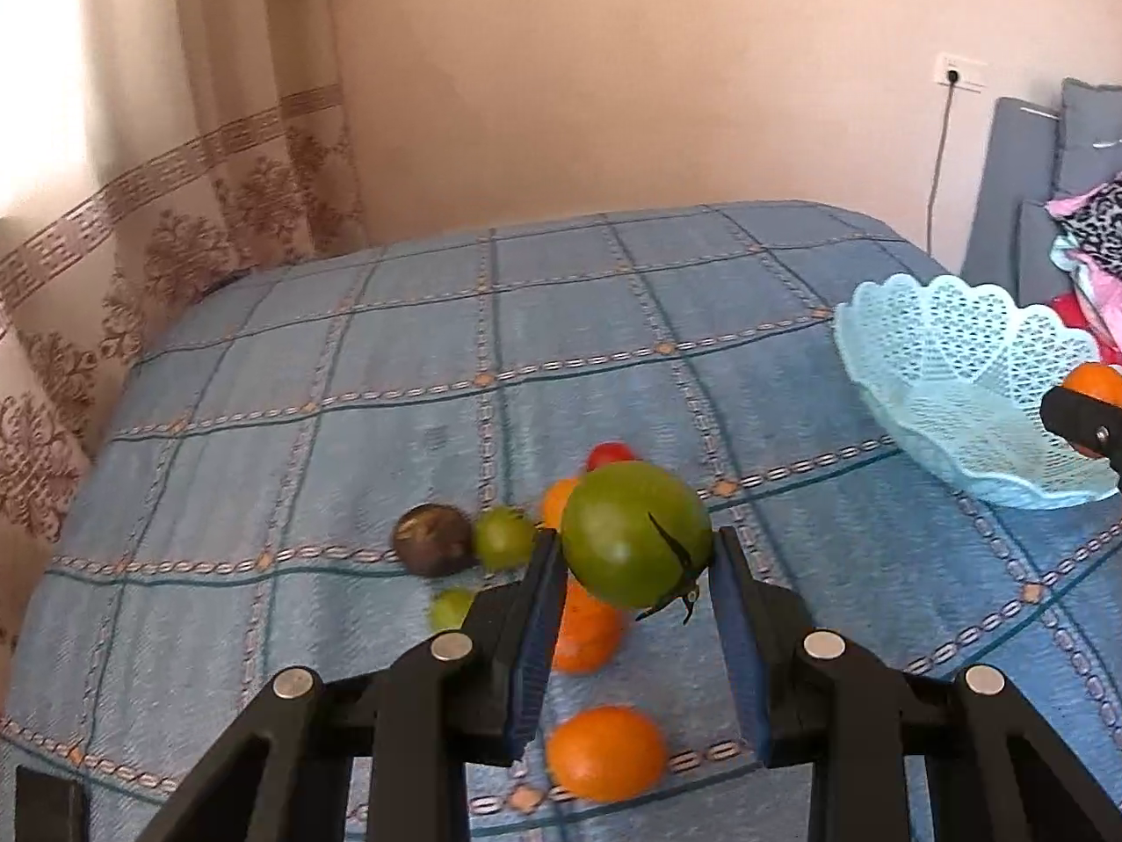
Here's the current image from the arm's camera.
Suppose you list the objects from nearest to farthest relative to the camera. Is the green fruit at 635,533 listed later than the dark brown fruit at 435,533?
no
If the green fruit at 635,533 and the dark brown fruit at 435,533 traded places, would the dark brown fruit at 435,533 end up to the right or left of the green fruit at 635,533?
right
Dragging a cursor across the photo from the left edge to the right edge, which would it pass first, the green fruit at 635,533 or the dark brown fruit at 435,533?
the dark brown fruit
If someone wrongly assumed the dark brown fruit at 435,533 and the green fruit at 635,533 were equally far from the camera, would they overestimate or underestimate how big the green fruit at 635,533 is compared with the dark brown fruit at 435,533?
overestimate
